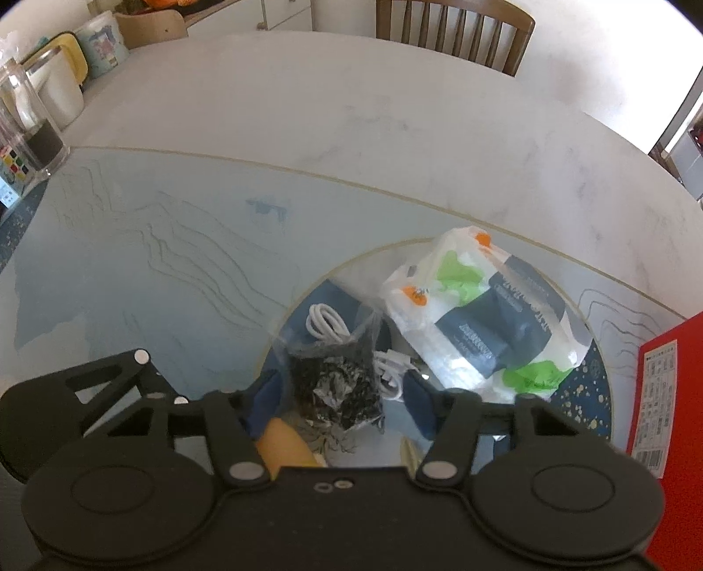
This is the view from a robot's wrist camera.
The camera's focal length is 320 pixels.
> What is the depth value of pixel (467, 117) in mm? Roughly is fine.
281 millimetres
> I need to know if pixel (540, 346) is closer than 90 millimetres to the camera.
No
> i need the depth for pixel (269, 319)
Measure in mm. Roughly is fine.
195 millimetres
